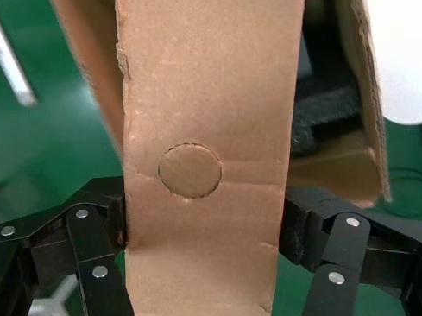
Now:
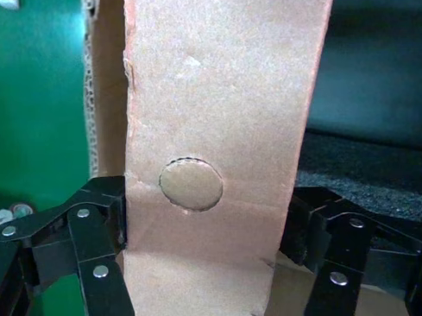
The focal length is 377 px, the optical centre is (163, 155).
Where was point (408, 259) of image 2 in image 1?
on the gripper
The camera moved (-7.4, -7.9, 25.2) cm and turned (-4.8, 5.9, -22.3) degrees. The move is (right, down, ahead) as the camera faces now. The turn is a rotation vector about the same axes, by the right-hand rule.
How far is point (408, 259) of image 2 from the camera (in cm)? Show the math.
Same point in image 1: it moves with the camera, so can't triangulate
Depth ≈ 10.5 cm
